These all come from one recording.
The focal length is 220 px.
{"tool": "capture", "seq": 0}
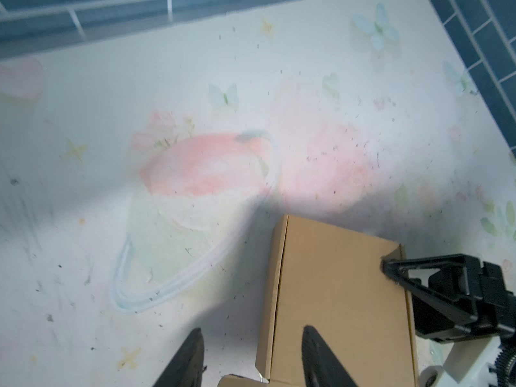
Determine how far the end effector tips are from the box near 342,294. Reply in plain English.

Straight-line range from the fingertips to the box near 342,294: 17.1 centimetres.

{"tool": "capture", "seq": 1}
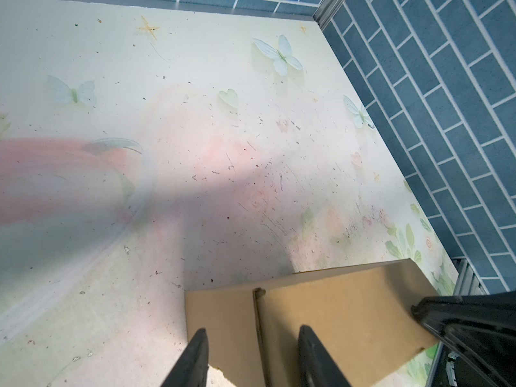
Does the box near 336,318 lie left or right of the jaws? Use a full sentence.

To reach the box near 336,318, the hand has to go right.

